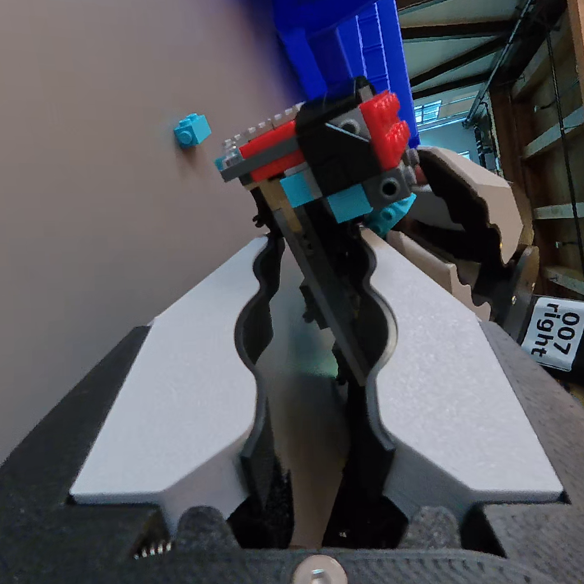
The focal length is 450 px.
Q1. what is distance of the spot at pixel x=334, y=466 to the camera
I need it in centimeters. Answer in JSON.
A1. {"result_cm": 31.1}

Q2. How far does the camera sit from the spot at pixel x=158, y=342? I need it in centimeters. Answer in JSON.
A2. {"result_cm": 9.1}

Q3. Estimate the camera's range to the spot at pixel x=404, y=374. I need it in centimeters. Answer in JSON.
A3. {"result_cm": 8.1}

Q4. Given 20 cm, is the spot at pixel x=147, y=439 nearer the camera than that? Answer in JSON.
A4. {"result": true}

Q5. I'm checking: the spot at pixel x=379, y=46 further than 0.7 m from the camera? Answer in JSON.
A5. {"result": false}

